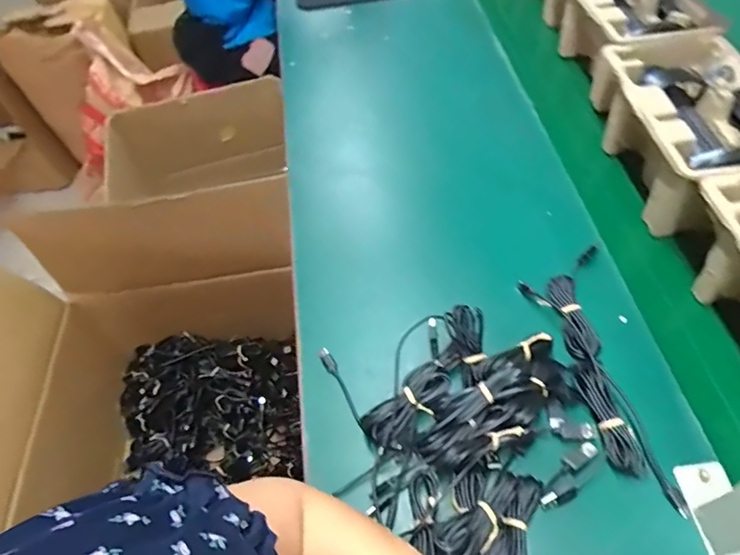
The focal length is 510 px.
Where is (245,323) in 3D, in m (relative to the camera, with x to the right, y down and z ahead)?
(-0.236, 0.087, 0.970)

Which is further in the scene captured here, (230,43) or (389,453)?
(230,43)

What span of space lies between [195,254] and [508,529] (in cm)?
64.3

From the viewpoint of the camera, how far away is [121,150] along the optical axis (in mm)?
1056

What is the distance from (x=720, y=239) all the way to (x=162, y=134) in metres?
0.98

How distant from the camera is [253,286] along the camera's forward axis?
0.89m

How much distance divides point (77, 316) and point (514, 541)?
0.78 meters

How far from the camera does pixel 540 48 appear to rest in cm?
84.7

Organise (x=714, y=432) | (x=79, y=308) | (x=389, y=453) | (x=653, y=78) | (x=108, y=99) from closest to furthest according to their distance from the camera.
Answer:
(x=389, y=453) → (x=714, y=432) → (x=653, y=78) → (x=79, y=308) → (x=108, y=99)

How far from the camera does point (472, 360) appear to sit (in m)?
0.47

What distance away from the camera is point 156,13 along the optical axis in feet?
5.13

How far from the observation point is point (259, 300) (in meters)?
0.92

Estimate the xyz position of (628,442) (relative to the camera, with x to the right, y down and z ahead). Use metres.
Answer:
(0.218, 0.140, 0.430)

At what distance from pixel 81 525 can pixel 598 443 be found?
0.39m

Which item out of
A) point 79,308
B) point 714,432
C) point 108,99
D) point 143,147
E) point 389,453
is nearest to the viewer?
point 389,453

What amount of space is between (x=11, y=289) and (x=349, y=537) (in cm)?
73.1

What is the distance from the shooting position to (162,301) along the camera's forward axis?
89.2 centimetres

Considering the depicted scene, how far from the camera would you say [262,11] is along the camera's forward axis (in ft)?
3.45

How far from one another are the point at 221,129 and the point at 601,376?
0.91 meters

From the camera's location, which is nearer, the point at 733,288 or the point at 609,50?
the point at 733,288

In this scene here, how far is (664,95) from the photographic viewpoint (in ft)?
1.81

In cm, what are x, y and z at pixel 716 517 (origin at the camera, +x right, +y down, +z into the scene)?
(25.6, 17.7, 37.7)
